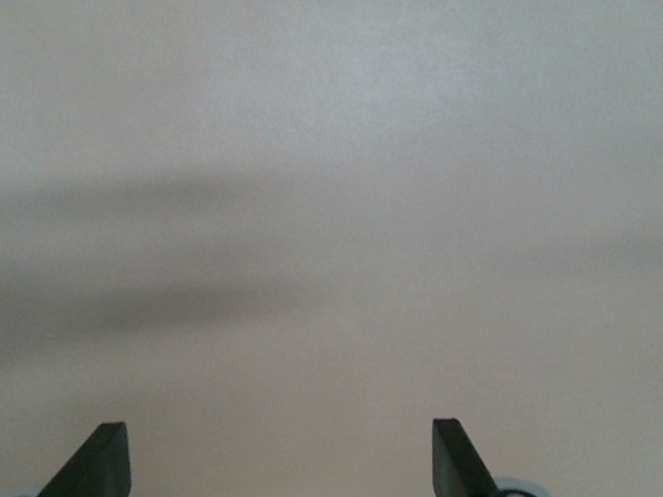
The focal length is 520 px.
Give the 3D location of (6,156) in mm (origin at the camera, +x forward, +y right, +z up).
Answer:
(400, -260, 73)

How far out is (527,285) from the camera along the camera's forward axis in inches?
18.38

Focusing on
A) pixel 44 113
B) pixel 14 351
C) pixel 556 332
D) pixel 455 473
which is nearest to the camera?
pixel 455 473

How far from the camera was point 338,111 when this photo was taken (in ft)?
1.364

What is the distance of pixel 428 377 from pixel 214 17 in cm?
35.8

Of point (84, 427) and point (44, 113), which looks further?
point (84, 427)

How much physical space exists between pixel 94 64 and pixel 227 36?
10.6cm

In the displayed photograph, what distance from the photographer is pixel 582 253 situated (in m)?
0.465

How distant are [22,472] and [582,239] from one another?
0.549 metres

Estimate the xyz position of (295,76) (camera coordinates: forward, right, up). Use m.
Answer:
(0.406, -0.029, 0.137)

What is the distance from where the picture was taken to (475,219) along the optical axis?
0.448 meters

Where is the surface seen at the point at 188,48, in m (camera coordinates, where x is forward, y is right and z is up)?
(0.394, -0.111, 0.156)

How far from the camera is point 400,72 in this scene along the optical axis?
41.3cm

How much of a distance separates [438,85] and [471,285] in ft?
0.574

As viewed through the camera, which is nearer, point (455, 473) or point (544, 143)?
point (455, 473)

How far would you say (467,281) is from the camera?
46.1 centimetres

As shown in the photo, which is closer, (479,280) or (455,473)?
(455,473)

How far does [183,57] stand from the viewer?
395mm

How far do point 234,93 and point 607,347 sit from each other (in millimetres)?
407

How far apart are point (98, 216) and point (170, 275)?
0.076 m

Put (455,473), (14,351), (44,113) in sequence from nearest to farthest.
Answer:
(455,473) < (44,113) < (14,351)

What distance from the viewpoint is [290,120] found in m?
0.414

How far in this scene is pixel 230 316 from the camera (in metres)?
0.448
